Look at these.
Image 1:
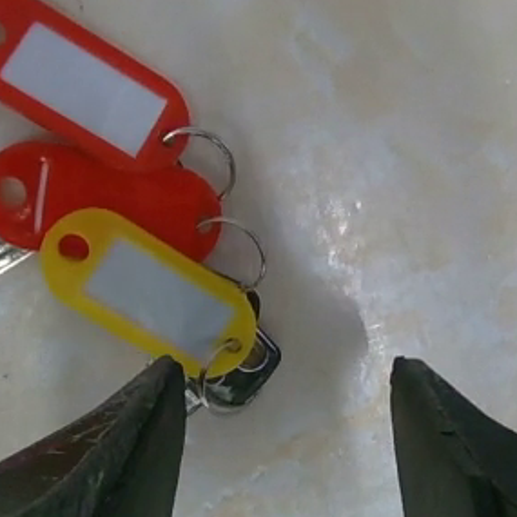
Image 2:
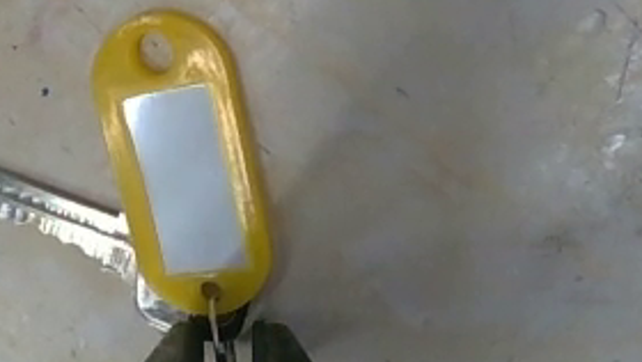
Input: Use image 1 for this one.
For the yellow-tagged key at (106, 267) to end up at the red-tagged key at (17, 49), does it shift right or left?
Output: left
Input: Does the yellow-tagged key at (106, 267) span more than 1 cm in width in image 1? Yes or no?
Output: yes
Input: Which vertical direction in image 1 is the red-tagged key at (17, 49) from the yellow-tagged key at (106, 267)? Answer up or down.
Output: up
